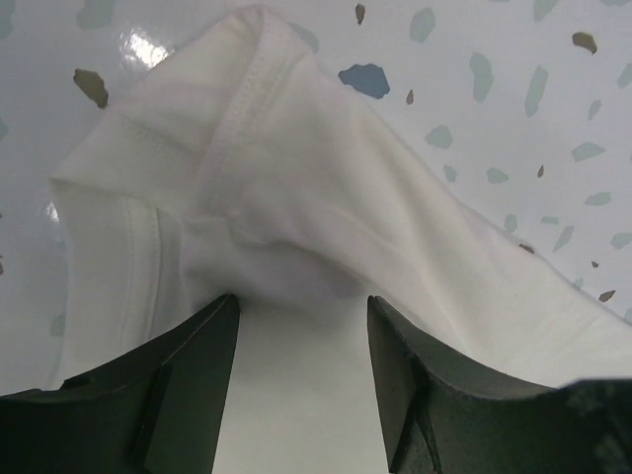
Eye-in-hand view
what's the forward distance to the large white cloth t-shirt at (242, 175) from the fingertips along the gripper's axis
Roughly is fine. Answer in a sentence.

For the fingertips to be even with the large white cloth t-shirt at (242, 175), the arm must advance 3 cm.

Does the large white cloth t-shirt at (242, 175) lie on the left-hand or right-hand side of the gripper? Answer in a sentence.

To line up with the large white cloth t-shirt at (242, 175), the gripper must shift left.

